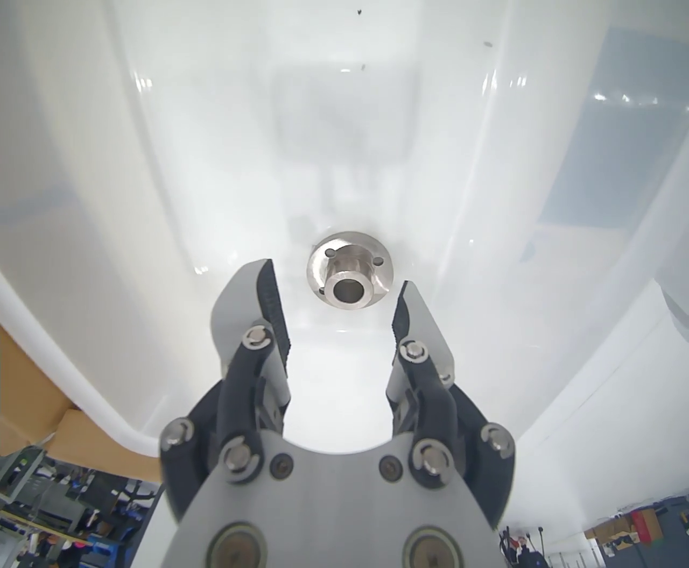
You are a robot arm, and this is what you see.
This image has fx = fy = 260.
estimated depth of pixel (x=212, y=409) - 3in
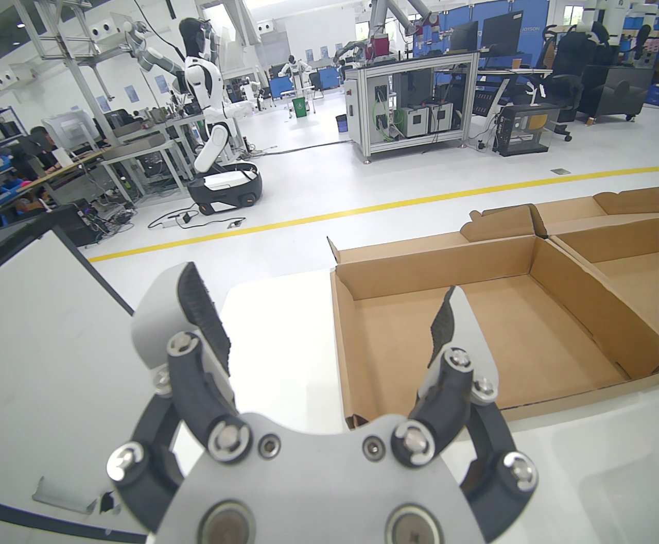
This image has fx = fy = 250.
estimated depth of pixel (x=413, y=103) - 109in
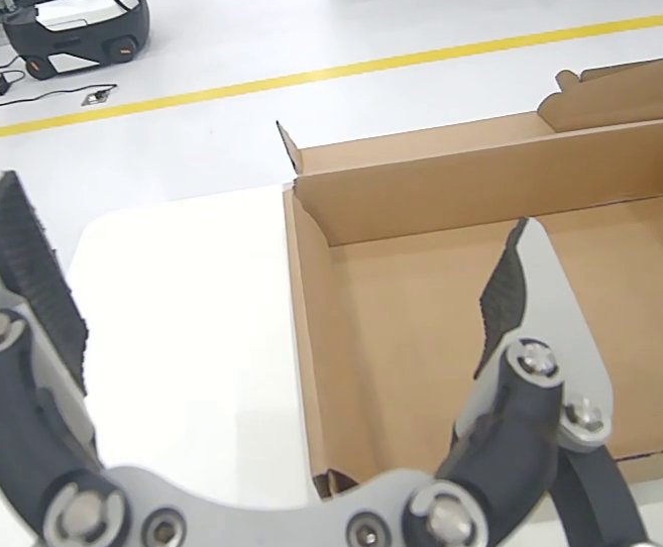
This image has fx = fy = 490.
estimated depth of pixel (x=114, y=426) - 13in
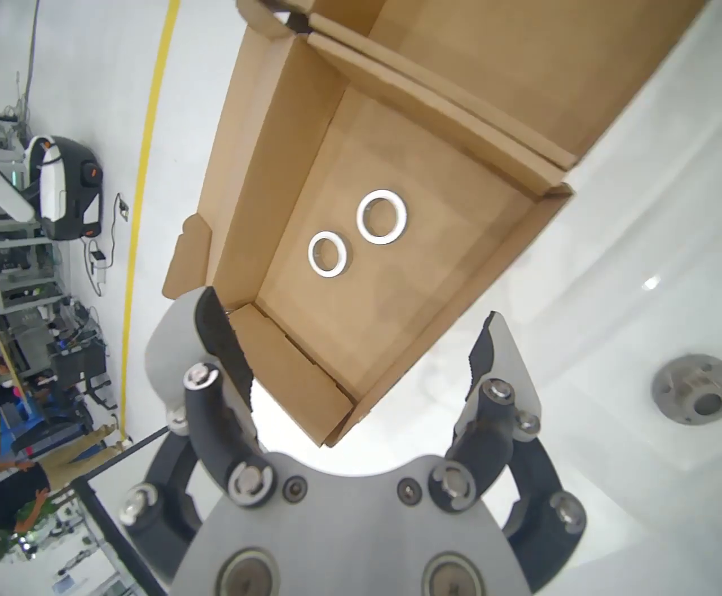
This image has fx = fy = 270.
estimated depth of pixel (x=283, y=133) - 10in
